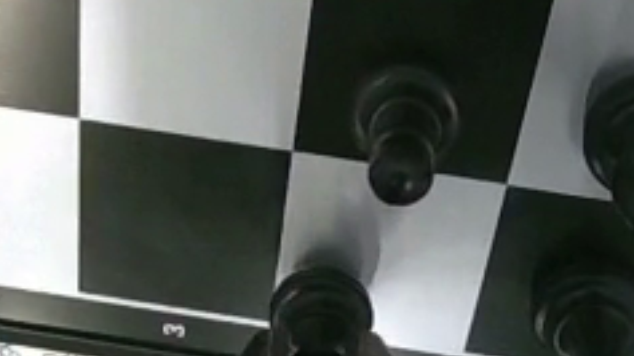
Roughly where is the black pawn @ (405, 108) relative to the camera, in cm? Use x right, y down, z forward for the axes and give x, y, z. (1.1, -1.6, 14.2)
